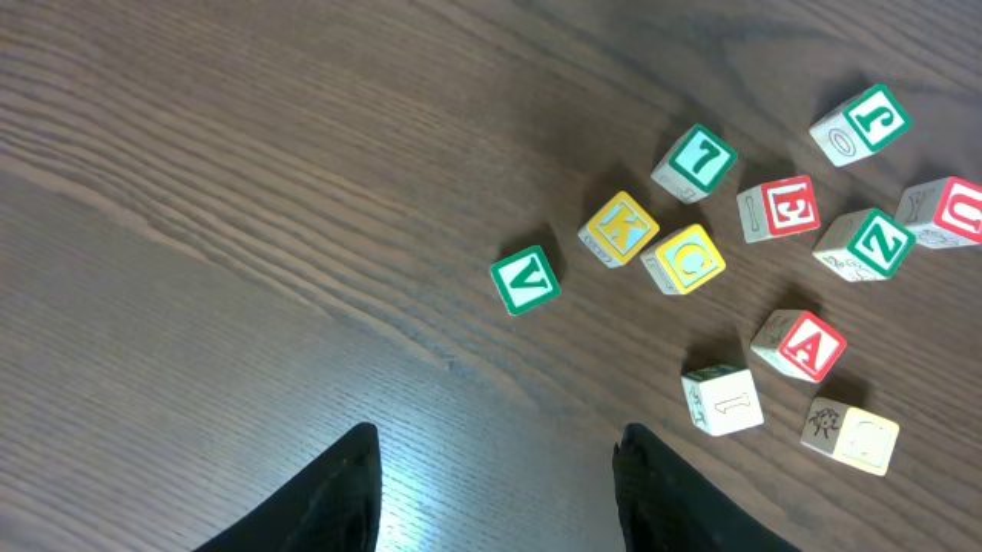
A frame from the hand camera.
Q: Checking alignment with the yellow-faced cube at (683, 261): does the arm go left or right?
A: Right.
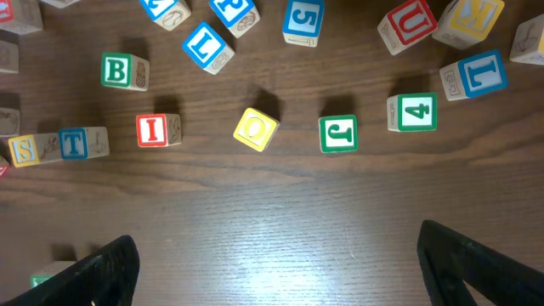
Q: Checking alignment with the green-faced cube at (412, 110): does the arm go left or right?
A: Right.
